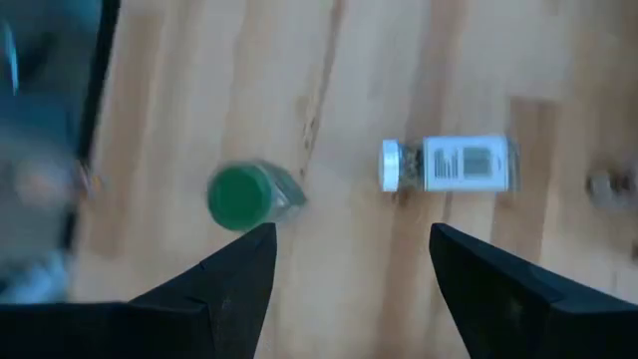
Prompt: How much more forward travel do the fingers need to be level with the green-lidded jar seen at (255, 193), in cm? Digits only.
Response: 9.2

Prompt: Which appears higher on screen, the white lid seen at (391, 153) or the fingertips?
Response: the white lid seen at (391, 153)

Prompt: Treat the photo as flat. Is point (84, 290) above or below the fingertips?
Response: below

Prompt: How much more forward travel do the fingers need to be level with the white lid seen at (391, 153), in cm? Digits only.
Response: 15.6

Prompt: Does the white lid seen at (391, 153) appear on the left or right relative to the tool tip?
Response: right

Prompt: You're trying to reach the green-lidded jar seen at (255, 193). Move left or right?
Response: left

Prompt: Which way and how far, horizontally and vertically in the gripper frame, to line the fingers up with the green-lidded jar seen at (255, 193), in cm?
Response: 5.5 to the left; 2.4 down

